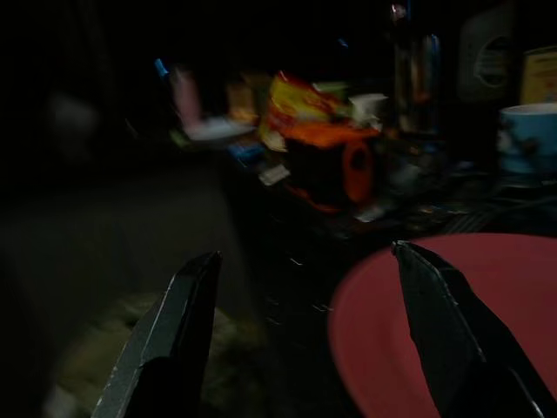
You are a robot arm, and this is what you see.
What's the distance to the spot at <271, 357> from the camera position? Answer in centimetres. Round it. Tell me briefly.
Depth: 22 cm.
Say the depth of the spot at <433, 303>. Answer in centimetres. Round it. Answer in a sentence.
Its depth is about 8 cm.
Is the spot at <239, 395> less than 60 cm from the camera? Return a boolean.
false
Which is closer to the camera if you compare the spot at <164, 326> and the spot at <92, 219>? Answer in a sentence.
The spot at <164, 326> is nearer.
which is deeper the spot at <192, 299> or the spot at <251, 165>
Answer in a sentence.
It would be the spot at <251, 165>.
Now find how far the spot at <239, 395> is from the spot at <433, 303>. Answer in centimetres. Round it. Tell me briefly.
roughly 90 cm
